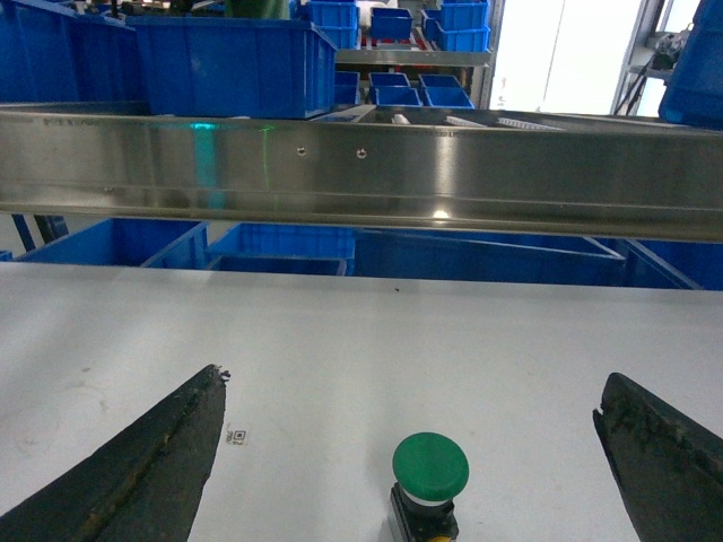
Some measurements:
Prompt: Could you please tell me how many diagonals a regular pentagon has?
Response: A regular pentagon has five diagonals.

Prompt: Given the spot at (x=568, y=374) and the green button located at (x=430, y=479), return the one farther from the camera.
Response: I think the spot at (x=568, y=374).

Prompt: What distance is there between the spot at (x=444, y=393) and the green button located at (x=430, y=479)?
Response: Around 15.3 centimetres.

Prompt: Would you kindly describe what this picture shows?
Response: A round green-topped object with a black body stands between two dark gripper fingers over a white table, with a shiny metal beam and blue bins behind it.

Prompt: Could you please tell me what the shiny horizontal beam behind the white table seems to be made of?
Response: Metal, probably steel

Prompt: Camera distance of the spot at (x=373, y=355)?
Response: Estimated at 40.8 centimetres.

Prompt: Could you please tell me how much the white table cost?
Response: Sorry, the photo can't show that.

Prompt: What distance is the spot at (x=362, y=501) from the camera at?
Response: It's roughly 28.5 centimetres from the lens.

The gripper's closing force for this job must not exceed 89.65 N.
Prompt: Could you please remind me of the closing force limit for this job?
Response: The closing force must not exceed 89.65 N.

